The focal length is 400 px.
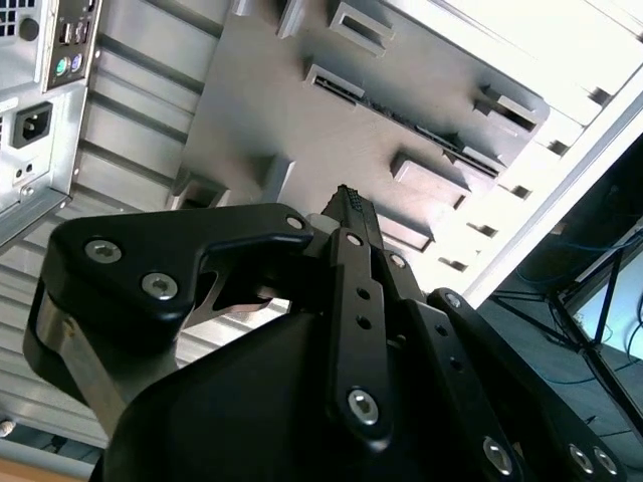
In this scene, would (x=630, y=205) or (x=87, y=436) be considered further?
(x=630, y=205)

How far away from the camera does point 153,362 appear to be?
75 mm

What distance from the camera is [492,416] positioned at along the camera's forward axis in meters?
0.075

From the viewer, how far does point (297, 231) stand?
0.118 m

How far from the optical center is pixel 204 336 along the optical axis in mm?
400

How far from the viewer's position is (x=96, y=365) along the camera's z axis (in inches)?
2.79

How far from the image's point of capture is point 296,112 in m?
0.271

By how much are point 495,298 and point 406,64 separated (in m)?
1.115

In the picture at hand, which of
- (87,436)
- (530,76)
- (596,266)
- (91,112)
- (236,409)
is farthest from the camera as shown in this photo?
(596,266)

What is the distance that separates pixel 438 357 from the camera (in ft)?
0.277

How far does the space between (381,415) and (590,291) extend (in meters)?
1.367

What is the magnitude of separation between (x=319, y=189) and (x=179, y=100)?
117 mm

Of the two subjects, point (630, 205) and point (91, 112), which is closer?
point (91, 112)

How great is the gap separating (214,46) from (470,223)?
0.752ft

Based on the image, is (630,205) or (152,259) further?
(630,205)

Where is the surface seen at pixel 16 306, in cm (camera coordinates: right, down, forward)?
(-29.9, 6.8, 38.7)

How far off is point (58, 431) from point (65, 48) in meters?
0.481

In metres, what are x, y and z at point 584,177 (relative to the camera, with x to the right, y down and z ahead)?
(0.195, -0.045, 0.292)

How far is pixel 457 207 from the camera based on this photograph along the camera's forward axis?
0.955 feet

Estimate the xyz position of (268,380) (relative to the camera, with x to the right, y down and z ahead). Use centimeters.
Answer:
(-0.9, 2.5, 7.1)

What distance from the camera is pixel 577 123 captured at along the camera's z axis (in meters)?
0.272

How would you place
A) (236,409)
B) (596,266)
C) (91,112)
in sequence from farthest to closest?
(596,266) > (91,112) > (236,409)

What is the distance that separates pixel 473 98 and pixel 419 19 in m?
0.062
